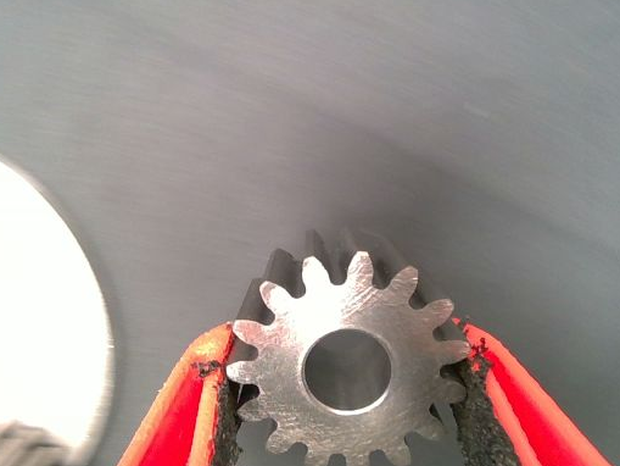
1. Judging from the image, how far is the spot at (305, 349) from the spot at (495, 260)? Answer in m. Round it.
0.09 m
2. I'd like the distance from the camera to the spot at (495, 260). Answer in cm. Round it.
14 cm
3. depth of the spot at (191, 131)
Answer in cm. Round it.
14 cm
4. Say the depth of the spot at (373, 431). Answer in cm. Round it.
8 cm
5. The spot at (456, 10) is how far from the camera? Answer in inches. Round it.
5 in
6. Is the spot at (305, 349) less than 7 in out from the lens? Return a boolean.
True
